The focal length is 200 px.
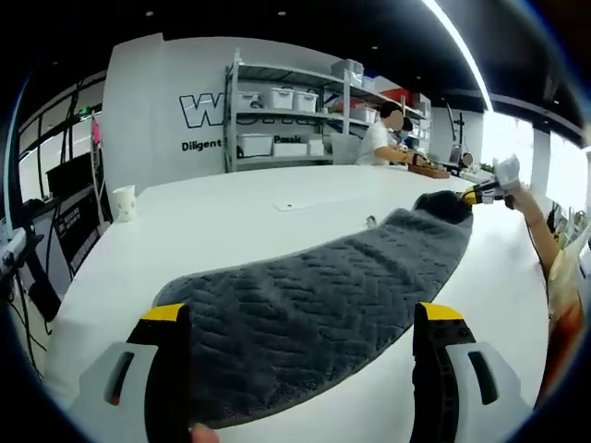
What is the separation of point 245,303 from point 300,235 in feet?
0.574

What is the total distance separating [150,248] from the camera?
26.9 cm

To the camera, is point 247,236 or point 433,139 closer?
point 247,236

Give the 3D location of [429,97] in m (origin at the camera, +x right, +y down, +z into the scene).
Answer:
(3.810, -3.624, 3.907)

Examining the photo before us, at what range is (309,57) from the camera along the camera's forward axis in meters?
2.380

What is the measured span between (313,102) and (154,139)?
203.2 cm

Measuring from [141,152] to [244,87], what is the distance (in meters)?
1.581

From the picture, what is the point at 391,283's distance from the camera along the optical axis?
20.5 centimetres

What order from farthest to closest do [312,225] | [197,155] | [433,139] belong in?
[433,139] → [197,155] → [312,225]

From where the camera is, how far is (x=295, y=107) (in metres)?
2.030

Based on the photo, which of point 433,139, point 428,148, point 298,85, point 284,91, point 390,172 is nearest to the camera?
point 390,172

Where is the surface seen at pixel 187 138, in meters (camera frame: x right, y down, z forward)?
(-1.416, -1.045, 2.034)

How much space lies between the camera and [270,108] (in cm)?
186.8

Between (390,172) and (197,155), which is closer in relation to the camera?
(390,172)

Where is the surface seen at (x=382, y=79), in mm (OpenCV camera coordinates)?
(1906, -3241, 3321)

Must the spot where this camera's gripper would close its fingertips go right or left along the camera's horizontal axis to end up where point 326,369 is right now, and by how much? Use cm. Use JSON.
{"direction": "right", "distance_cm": 2.3}

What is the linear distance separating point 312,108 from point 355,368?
2.510 meters

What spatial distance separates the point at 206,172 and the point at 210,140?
0.420 metres

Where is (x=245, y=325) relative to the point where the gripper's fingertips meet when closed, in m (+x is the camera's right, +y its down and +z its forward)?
(-0.046, 0.042, 0.028)

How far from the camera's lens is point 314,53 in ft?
7.788

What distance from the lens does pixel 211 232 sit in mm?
339

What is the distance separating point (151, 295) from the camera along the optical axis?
0.579ft

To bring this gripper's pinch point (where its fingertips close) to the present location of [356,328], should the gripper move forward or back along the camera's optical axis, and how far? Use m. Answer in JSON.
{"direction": "forward", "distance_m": 0.028}

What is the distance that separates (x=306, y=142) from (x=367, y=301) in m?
2.789

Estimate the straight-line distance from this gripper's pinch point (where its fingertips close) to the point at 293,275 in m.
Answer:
0.099

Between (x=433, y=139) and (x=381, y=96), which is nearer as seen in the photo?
(x=381, y=96)

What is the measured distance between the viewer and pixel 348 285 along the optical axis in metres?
0.206
